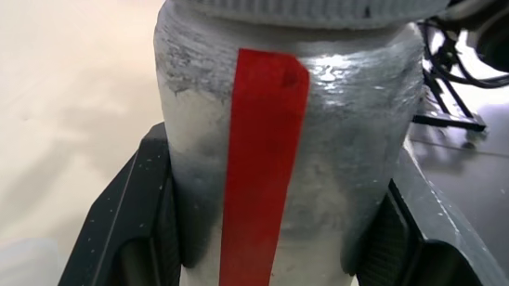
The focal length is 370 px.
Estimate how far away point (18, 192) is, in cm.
29.6
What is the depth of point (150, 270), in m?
0.061
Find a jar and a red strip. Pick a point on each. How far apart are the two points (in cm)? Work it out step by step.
Jar: pixel (283, 188), depth ≈ 5.8 cm
Red strip: pixel (259, 188), depth ≈ 5.8 cm
Difference in the image plane ≈ 0.4 cm
Depth difference = 5.8 - 5.8 = 0.0 cm
Distance = sqrt(difference in the image plane^2 + depth difference^2) = sqrt(0.4^2 + 0.0^2) = 0.4 cm
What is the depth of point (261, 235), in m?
0.062
